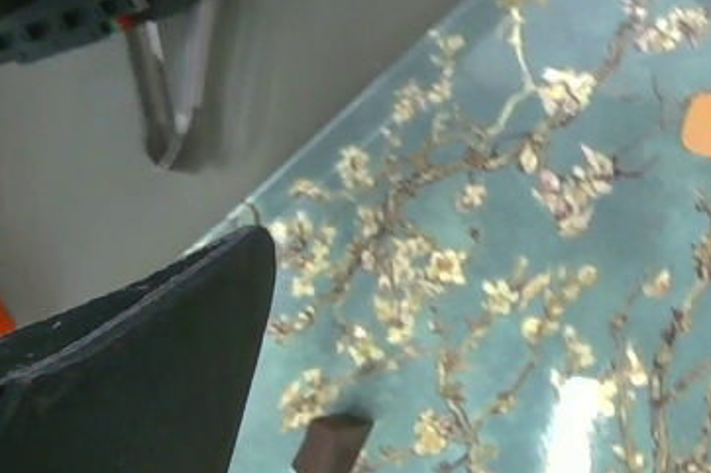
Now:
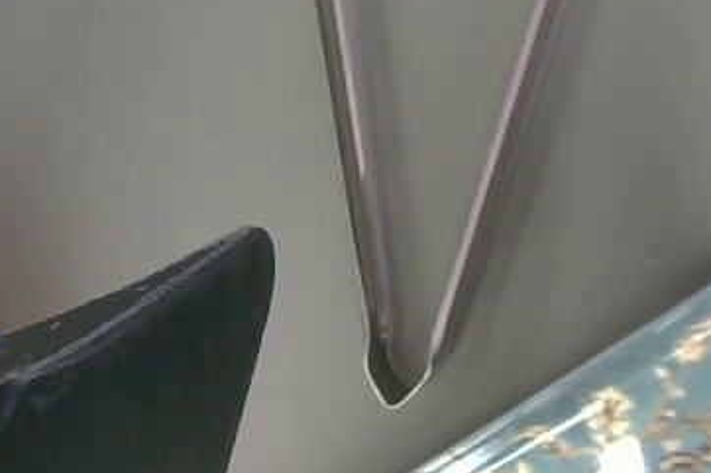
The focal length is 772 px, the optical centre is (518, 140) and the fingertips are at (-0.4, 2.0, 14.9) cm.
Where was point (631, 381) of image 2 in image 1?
[367, 141]
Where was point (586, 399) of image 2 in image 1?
[335, 156]
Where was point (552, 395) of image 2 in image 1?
[312, 157]
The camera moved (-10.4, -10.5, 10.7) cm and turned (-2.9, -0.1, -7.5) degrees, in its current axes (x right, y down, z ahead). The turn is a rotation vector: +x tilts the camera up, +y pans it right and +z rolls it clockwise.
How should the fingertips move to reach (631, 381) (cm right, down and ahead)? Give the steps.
Same point in image 1: (367, 141)
Lens distortion: small
Corrected for the turn = (367, 141) rotated by (2.9, 0.1, 7.5) degrees = (372, 82)
Shift in y = 82 - 381 = -299 px
Pixels from centre = 82 - 140 = -58 px
Depth = (focal length × move down - pixels from centre × move ahead) / shift = (772 × (-10.5) - (-58) × 10.7) / (-299) = (-8106 - (-620.6)) / (-299) = -7485.4 / (-299) = 25.0 cm
Right of the camera = (x - centre x) × depth / focal length = (631 - 518) × 25.0 / 772 = 3.7 cm
Down from the camera = (y - centre y) × depth / focal length = (381 - 140) × 25.0 / 772 = 7.8 cm
Offset = (right, down, depth) - fingertips = (3.7, 7.8, 25.0) - (-0.4, 2.0, 14.9) = (4.1, 5.8, 10.1) cm
Between the fingers? no
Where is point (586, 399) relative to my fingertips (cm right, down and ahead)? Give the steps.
Same point in image 1: (335, 156)
Lens distortion: small
Corrected for the turn = (335, 156) rotated by (2.9, 0.1, 7.5) degrees = (338, 93)
Shift in y = 93 - 399 = -306 px
Pixels from centre = 93 - 140 = -47 px
Depth = (focal length × move down - pixels from centre × move ahead) / shift = (772 × (-10.5) - (-47) × 10.7) / (-306) = (-8106 - (-502.9)) / (-306) = -7603.1 / (-306) = 24.8 cm
Right of the camera = (x - centre x) × depth / focal length = (586 - 518) × 24.8 / 772 = 2.2 cm
Down from the camera = (y - centre y) × depth / focal length = (399 - 140) × 24.8 / 772 = 8.3 cm
Offset = (right, down, depth) - fingertips = (2.2, 8.3, 24.8) - (-0.4, 2.0, 14.9) = (2.6, 6.3, 9.9) cm
Between the fingers? no
